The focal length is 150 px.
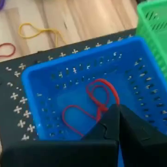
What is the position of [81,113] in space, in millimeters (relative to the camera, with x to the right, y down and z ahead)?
(-1, 34, 171)

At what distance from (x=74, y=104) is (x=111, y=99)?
1.70 inches

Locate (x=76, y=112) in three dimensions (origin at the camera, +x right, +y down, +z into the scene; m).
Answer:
(-0.007, 0.033, 0.171)

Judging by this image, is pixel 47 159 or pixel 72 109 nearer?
pixel 47 159

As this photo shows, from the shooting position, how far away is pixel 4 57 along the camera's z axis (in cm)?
33.9

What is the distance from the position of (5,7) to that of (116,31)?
0.26 meters

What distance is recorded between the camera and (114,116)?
8.1 centimetres

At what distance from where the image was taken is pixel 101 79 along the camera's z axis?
17.8 cm

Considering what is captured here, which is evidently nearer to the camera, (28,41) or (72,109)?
(72,109)

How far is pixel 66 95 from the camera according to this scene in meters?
0.17

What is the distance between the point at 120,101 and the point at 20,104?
0.370 feet

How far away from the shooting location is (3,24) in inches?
14.21

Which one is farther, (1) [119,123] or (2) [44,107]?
(2) [44,107]

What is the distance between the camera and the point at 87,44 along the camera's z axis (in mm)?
199

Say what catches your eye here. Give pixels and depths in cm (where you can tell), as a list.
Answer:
- black perforated metal stand (5, 93): 18.0 cm
- thin red rubber band (101, 108)

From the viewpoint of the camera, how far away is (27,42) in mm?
350

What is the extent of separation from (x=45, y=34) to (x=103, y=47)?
0.844 ft

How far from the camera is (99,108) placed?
0.560ft
